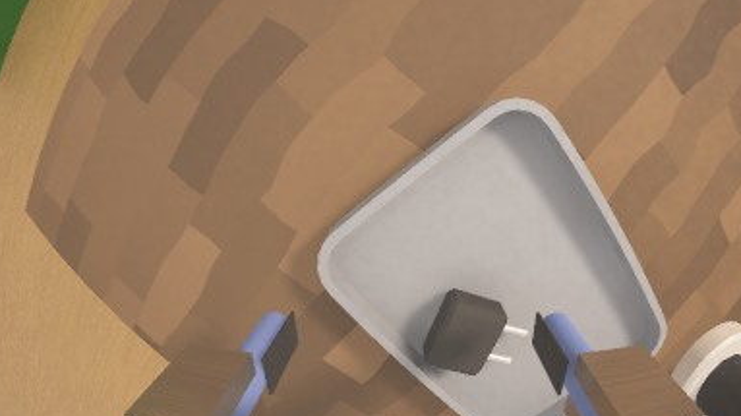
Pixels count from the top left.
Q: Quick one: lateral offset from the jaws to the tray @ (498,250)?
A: Right by 41 mm.
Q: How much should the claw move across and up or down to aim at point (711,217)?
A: Right by 188 mm, then up by 31 mm.
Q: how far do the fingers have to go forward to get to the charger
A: 28 mm.
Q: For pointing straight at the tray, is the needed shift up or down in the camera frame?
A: Up.
